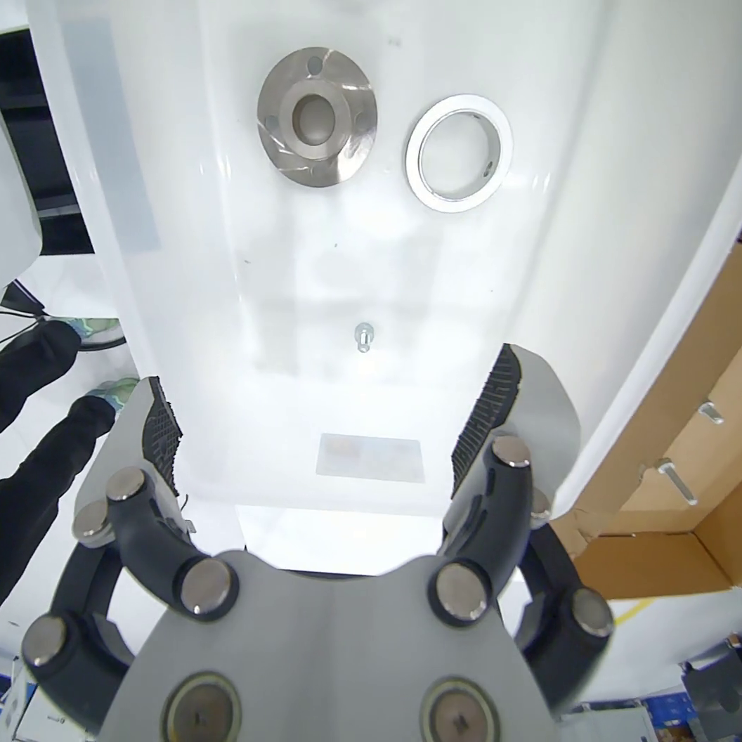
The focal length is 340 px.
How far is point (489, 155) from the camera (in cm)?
15.8
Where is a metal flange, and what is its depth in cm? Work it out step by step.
Pixel: (317, 126)
Edges: (257, 116), (376, 116)
Apparent size = 376 - 257 = 119 px
Actual size ≈ 5.4 cm
Depth = focal length · actual size / apparent size = 340 · 5.4 / 119 = 15.4 cm
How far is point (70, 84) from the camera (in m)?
0.082
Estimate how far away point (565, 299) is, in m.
0.198
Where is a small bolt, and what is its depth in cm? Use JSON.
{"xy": [363, 337], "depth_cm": 21.4}
